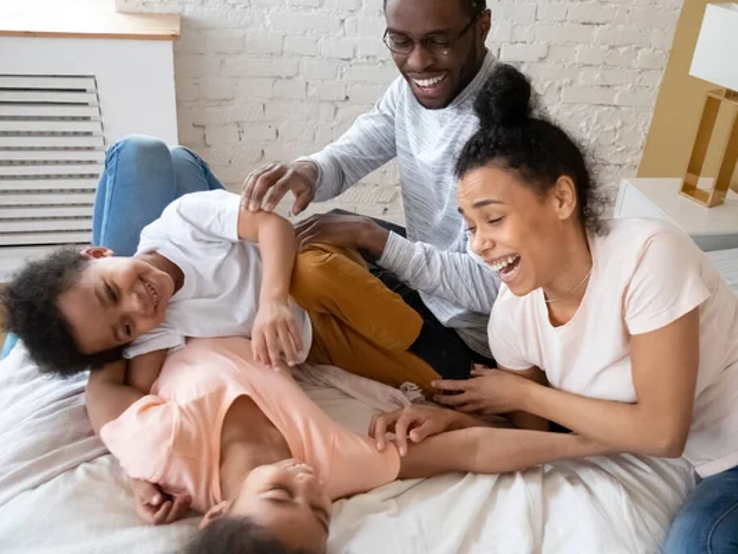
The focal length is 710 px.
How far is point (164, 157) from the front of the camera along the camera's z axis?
1.58 meters

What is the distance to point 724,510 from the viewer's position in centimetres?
109

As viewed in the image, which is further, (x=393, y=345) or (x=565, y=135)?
(x=393, y=345)

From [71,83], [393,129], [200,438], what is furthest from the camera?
[71,83]

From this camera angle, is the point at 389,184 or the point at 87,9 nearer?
the point at 87,9

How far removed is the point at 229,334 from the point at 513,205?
0.58 m

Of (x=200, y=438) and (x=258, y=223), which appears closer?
(x=200, y=438)

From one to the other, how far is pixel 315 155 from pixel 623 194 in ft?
3.91

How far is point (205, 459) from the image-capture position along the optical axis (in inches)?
42.5

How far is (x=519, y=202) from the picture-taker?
42.3 inches

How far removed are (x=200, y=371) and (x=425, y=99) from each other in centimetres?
69

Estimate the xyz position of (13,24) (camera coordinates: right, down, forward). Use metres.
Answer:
(-1.06, -0.75, 2.15)

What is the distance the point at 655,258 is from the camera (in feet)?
3.50

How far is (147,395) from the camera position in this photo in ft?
3.91

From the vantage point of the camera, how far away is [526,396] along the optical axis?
1237 mm

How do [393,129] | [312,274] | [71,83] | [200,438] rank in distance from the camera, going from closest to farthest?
[200,438], [312,274], [393,129], [71,83]

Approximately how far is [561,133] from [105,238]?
97 cm

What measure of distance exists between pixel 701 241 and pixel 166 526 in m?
1.68

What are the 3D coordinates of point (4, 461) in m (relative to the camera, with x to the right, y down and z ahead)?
(-0.57, 0.29, 1.13)

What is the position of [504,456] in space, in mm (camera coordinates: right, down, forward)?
(226, 298, 1185)

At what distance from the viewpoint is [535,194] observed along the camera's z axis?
108 cm

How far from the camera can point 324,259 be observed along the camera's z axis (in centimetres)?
130

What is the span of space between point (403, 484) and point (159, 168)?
87 cm
